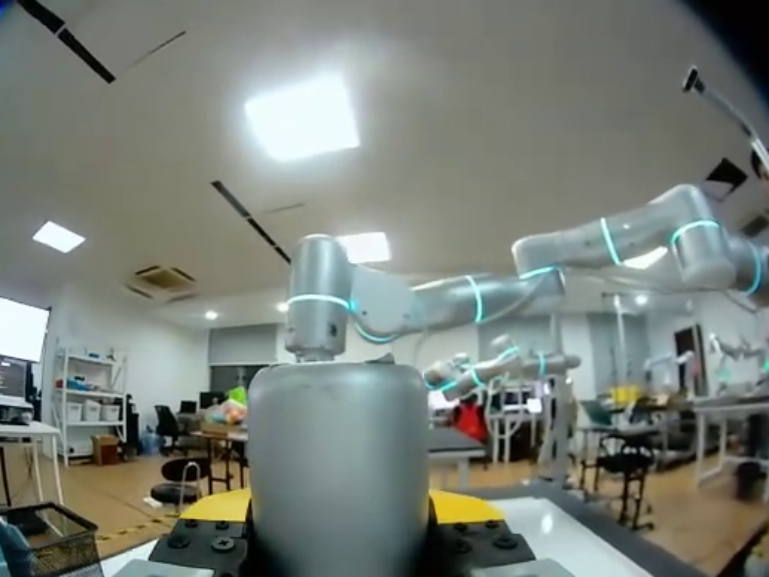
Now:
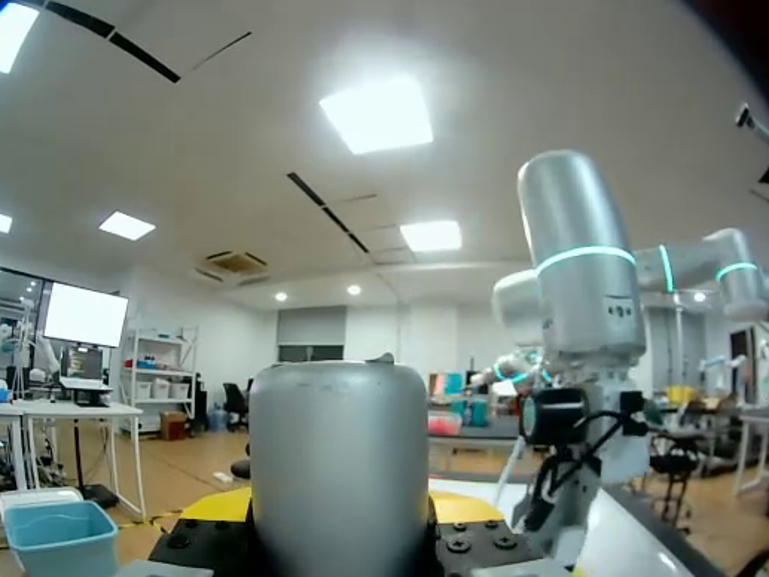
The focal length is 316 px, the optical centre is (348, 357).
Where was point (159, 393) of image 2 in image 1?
[90, 415]
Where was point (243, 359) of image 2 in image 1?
[174, 380]
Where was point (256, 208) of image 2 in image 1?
[182, 220]
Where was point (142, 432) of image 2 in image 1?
[74, 456]
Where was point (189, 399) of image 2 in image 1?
[121, 421]
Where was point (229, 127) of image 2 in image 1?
[157, 132]
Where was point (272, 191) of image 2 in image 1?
[198, 202]
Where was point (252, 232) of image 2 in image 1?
[178, 246]
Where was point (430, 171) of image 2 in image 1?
[357, 179]
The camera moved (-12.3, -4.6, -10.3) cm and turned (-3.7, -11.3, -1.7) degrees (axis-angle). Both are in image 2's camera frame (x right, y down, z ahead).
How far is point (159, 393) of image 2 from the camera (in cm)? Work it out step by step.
Match in image 1: (90, 415)
Lens distortion: too large to triangulate
Depth ≈ 401.9 cm
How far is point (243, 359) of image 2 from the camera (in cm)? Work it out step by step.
Match in image 1: (174, 380)
Lens distortion: too large to triangulate
Depth ≈ 585.3 cm
